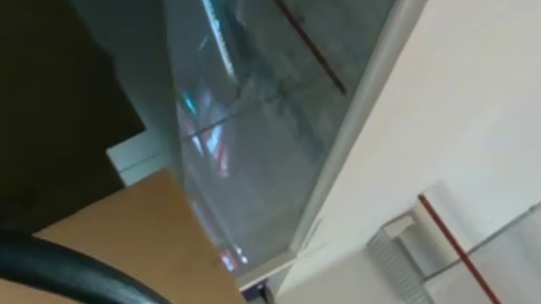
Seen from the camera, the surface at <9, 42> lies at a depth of 101.3 cm.
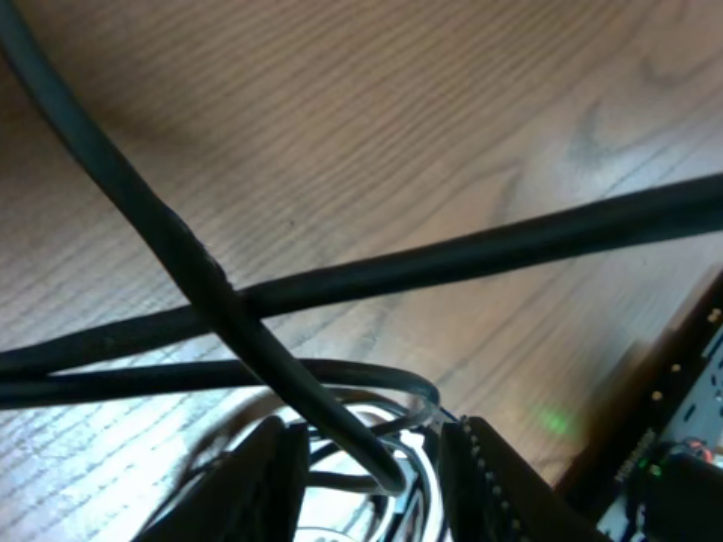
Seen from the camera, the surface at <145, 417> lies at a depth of 17.9 cm.
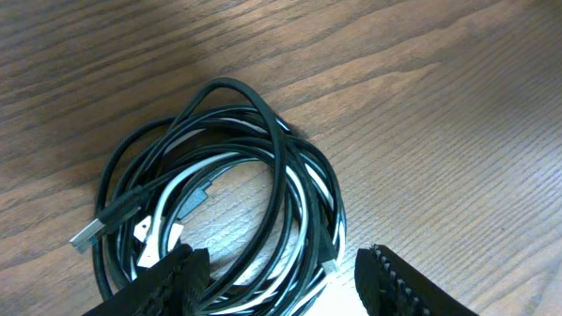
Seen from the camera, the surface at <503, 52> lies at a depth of 22.2 cm.
